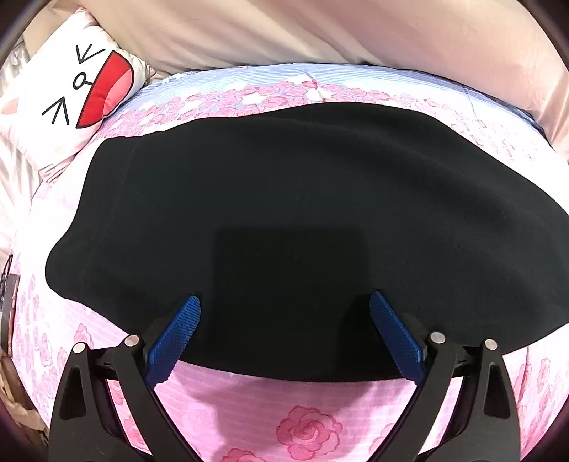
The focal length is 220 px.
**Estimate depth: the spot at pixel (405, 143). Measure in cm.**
Approx. 15.2 centimetres.

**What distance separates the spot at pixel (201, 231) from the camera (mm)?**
Approx. 138 millimetres.

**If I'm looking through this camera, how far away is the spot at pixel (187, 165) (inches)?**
Approx. 6.3 inches.

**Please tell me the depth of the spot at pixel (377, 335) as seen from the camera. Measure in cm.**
Approx. 10.1 centimetres.

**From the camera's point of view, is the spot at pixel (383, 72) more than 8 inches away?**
Yes.

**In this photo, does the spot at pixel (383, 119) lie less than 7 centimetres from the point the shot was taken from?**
No.

